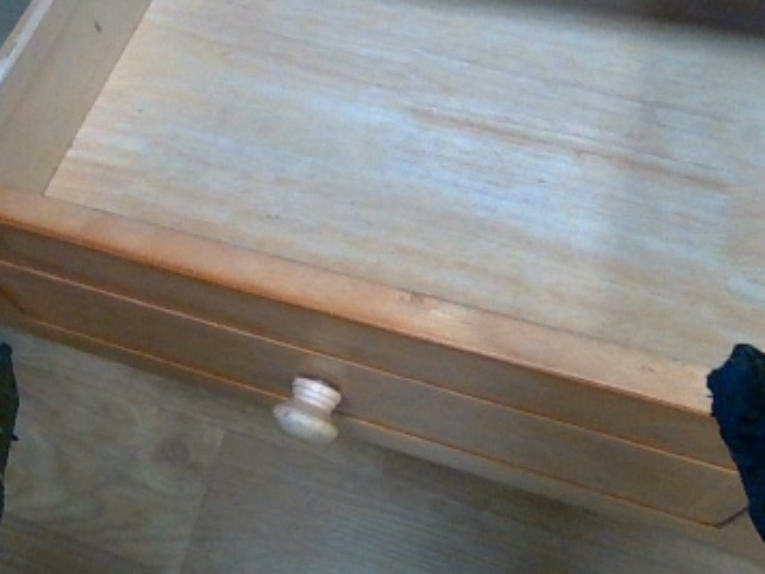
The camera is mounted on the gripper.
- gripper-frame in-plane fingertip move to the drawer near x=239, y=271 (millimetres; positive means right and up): [-21, -88]
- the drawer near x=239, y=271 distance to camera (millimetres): 263
